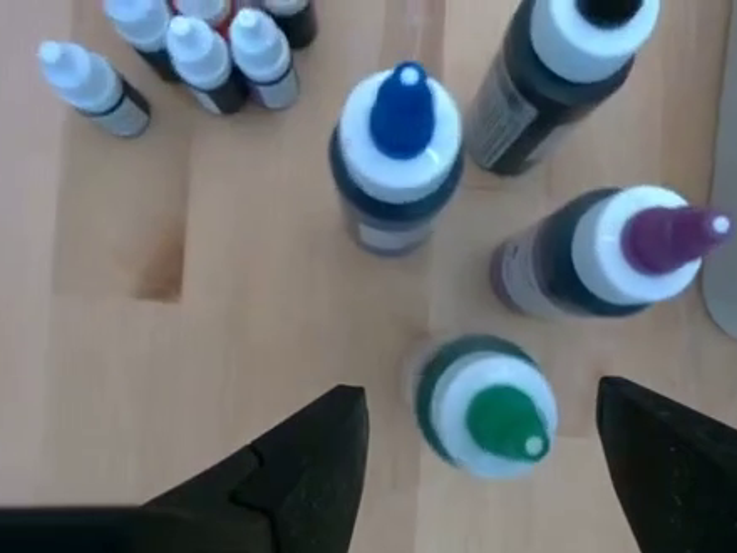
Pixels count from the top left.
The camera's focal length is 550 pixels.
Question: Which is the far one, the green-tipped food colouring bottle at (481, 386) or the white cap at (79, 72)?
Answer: the white cap

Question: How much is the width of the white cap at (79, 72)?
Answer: 1.7 centimeters

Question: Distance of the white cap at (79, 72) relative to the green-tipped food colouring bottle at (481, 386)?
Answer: 15.4 centimeters

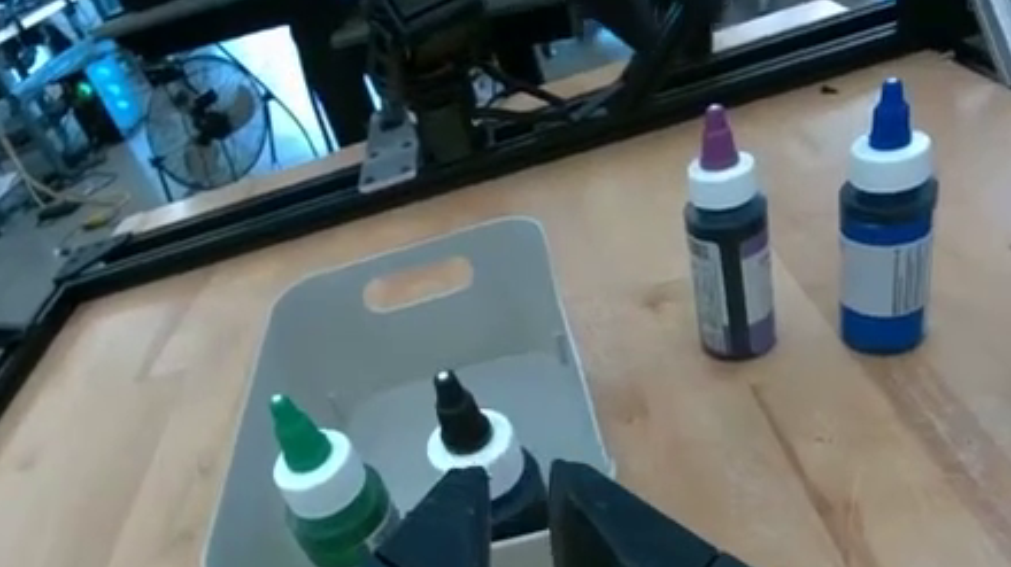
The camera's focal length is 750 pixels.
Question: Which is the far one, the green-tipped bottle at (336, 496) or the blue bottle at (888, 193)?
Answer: the blue bottle

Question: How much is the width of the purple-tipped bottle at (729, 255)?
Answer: 3.3 centimeters

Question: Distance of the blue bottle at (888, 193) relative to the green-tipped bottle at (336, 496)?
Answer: 23.6 centimeters

